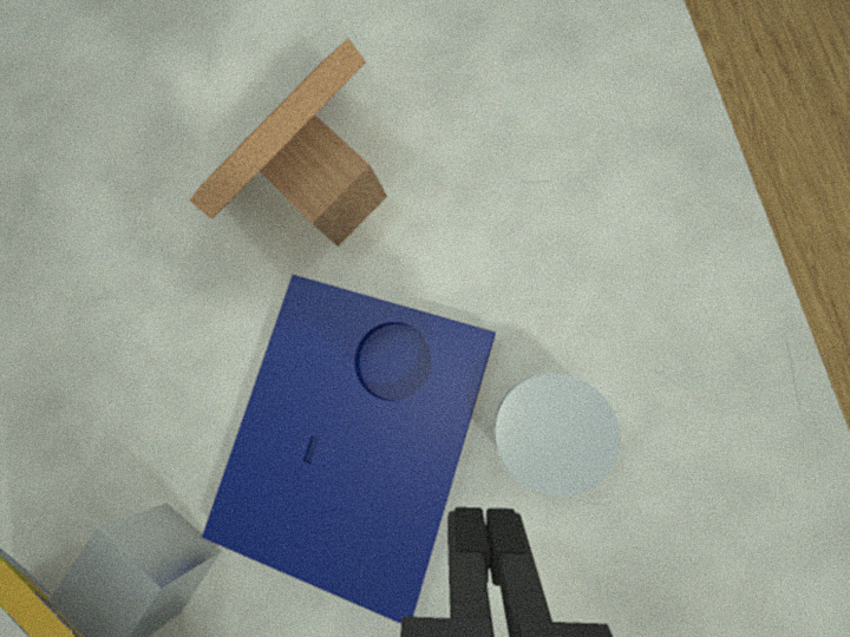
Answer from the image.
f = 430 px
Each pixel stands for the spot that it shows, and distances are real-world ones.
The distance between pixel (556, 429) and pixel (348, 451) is 100 millimeters.
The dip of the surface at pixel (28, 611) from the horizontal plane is 44°.
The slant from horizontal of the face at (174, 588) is 90°.
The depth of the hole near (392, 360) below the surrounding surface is 10 millimeters.
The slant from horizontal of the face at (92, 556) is 0°.
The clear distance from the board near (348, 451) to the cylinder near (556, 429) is 11 millimeters.
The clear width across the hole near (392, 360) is 40 millimeters.
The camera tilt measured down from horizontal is 78°.
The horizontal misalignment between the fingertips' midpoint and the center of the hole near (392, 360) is 72 millimeters.
